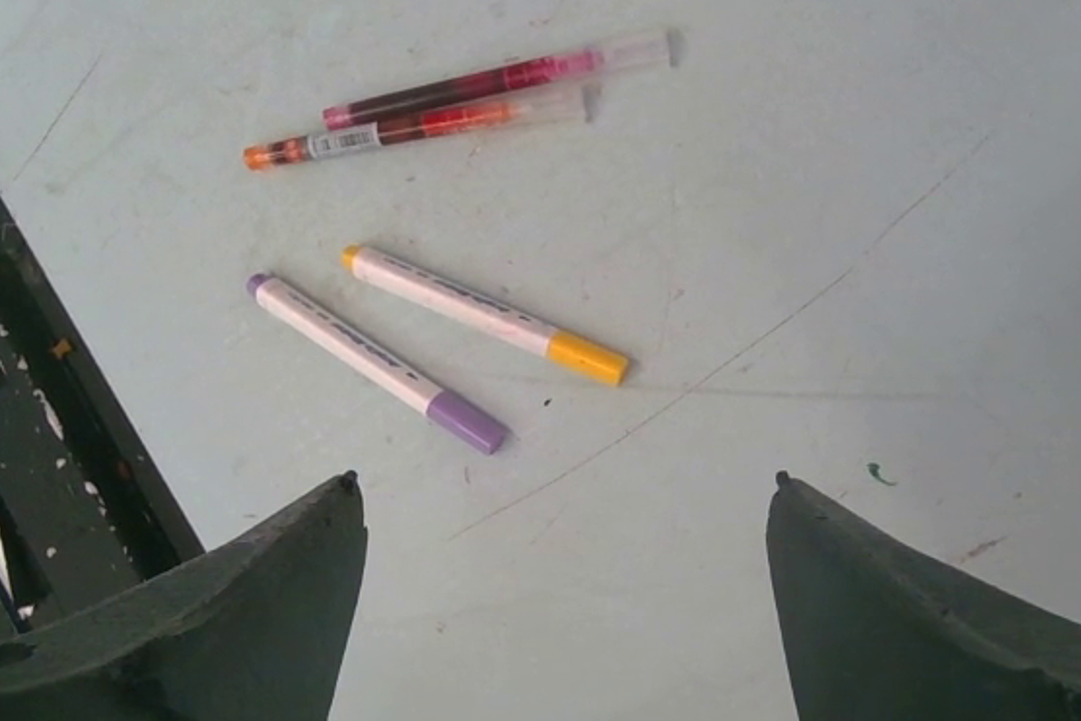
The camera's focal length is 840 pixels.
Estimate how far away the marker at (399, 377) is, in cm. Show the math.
Actual size ≈ 12.3 cm
Edges: (249, 280), (500, 443)
Size in pixels = sqrt((500 - 249)^2 + (443 - 280)^2) = 299 px
Depth = focal length * actual size / size in pixels = 840 * 12.3 / 299 = 34.6 cm
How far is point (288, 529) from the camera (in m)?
0.11
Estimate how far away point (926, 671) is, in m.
0.08
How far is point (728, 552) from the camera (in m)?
0.33
